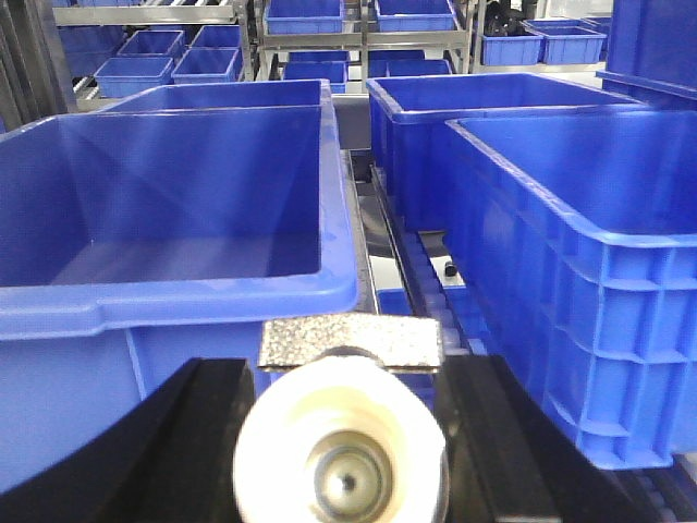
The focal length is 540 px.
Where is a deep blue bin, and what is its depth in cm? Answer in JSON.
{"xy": [164, 300], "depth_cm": 24.2}
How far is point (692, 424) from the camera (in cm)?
33.0
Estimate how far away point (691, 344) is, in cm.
30.9
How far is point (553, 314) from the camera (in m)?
0.368
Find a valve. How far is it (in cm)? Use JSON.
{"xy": [351, 341], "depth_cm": 10.6}
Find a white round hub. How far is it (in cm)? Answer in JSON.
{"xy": [340, 451], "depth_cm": 9.3}
